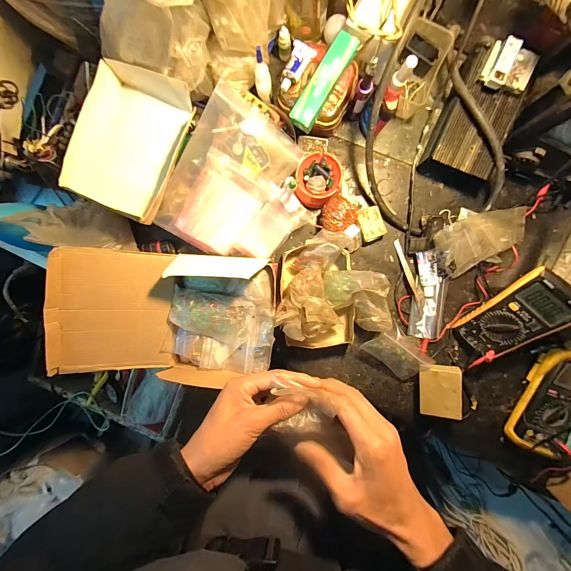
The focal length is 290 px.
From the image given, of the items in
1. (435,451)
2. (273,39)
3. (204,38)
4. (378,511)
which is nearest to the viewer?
(378,511)

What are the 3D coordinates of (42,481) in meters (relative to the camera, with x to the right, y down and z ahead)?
(-0.677, 0.545, 0.820)

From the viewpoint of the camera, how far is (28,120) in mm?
531

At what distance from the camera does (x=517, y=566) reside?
66.8cm

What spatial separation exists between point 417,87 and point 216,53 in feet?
1.116

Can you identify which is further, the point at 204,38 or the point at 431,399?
the point at 431,399

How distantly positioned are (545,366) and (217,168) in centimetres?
65.4

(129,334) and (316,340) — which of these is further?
(316,340)

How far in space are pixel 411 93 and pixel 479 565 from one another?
25.36 inches

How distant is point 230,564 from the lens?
0.276 m

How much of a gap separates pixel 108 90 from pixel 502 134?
0.602m

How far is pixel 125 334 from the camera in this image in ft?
1.527

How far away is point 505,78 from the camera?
1.417 ft

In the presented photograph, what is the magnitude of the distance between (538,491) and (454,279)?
46.6 cm

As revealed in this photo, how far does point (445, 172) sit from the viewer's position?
1.749 feet

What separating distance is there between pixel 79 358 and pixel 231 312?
231 millimetres

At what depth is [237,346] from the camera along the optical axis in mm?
486

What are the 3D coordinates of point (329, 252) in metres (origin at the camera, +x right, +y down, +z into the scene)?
(0.075, -0.057, 0.499)

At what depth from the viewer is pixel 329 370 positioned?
0.567 metres

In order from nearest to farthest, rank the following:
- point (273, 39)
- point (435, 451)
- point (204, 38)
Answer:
point (204, 38) < point (273, 39) < point (435, 451)

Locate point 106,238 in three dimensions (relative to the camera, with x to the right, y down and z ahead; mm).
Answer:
(-292, -77, 482)

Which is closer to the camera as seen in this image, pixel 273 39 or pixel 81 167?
pixel 81 167

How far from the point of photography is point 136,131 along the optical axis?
488mm
